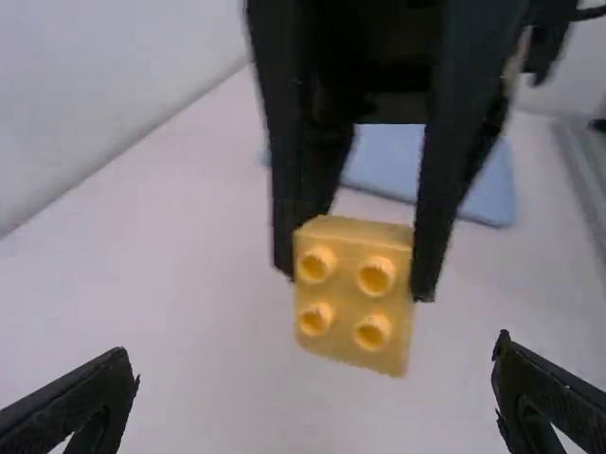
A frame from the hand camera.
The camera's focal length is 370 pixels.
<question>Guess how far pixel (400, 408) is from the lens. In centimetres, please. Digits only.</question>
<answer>31.1</answer>
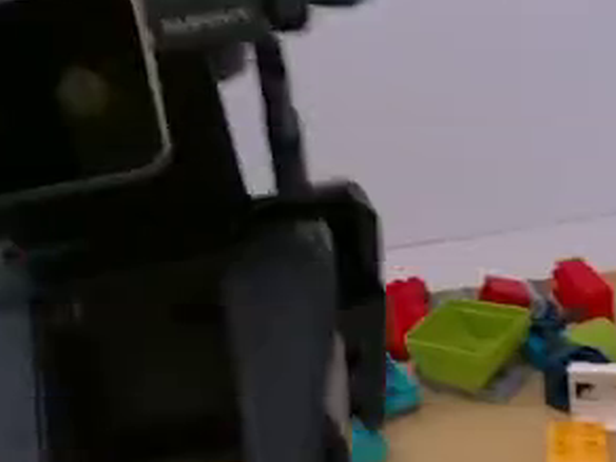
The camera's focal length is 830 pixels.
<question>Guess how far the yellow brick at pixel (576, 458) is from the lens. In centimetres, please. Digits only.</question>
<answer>46.7</answer>
